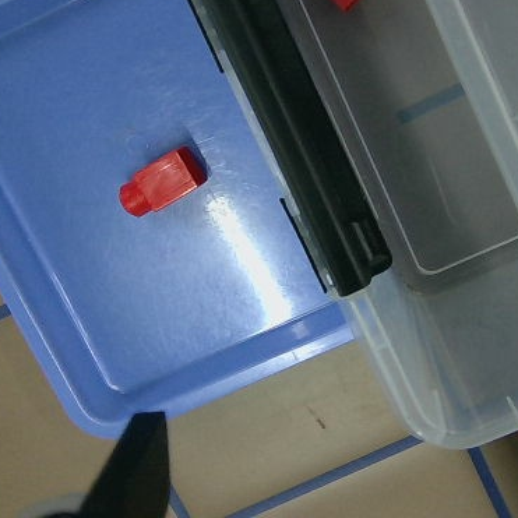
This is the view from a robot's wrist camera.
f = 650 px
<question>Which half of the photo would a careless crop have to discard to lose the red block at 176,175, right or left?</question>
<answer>left</answer>
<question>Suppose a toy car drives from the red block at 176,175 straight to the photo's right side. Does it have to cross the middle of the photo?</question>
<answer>yes</answer>
